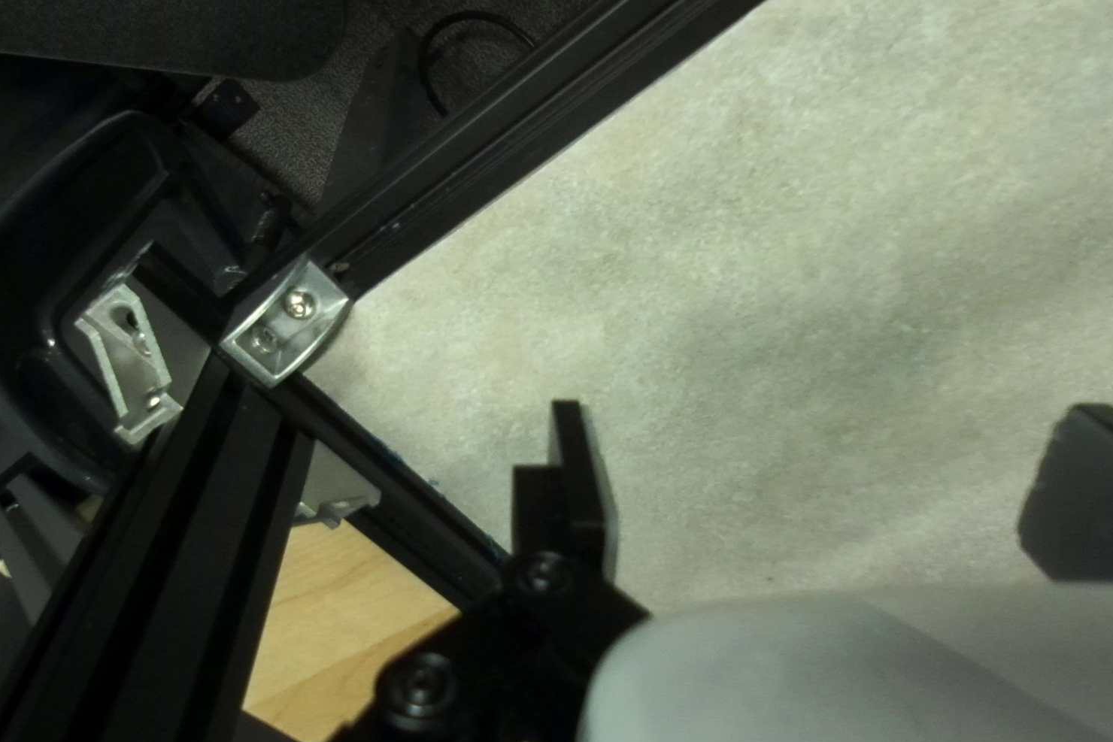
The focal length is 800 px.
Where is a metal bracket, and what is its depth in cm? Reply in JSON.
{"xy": [286, 325], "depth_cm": 22.7}
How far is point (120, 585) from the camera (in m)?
0.160
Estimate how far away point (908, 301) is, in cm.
23.3
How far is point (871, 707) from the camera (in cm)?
6.9
